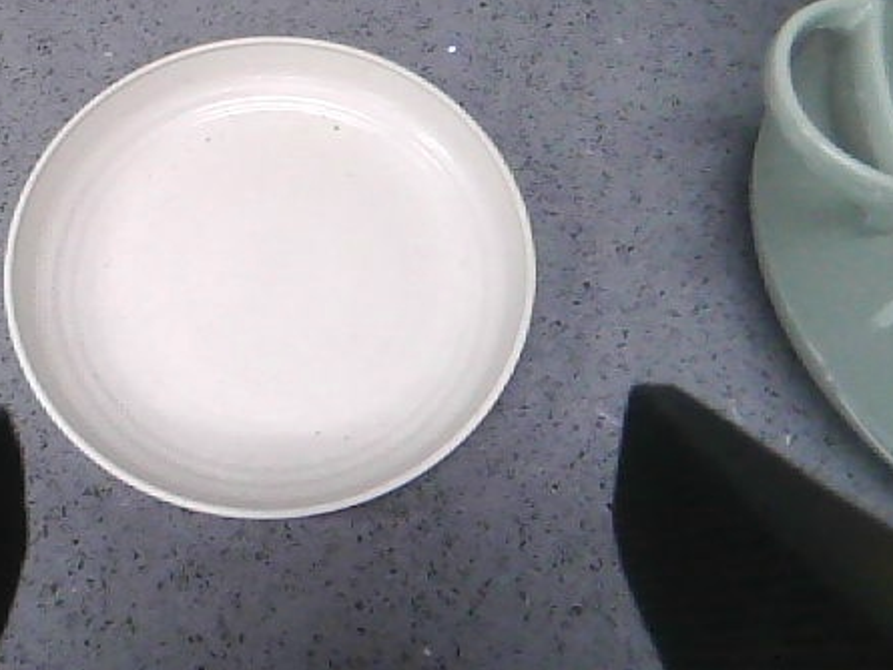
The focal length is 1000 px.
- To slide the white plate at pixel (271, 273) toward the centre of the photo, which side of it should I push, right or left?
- left
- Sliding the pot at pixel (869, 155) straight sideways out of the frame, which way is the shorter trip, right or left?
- right
